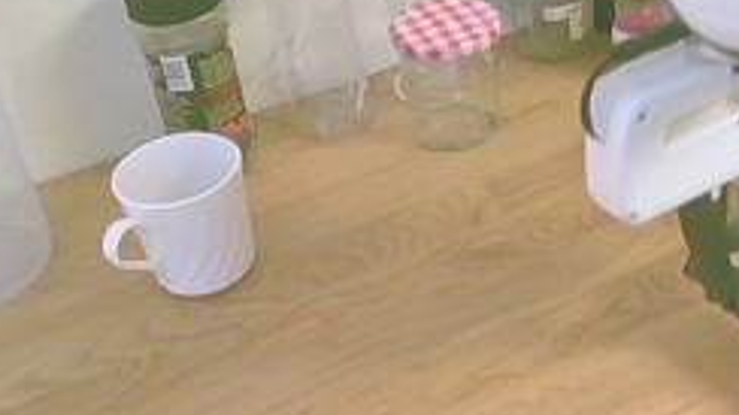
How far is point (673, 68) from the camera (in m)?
0.59
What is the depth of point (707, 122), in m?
0.61
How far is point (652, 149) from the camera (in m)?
0.59
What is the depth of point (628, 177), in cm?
59.3
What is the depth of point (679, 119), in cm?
59.8
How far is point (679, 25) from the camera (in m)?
0.59
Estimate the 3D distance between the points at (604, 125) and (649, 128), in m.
0.02
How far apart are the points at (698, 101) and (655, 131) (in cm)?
2.8
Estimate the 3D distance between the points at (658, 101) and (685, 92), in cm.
1.6
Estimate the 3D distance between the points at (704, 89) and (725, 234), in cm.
10.3
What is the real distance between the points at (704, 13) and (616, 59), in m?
0.13
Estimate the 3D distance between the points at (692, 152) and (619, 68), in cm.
6.5
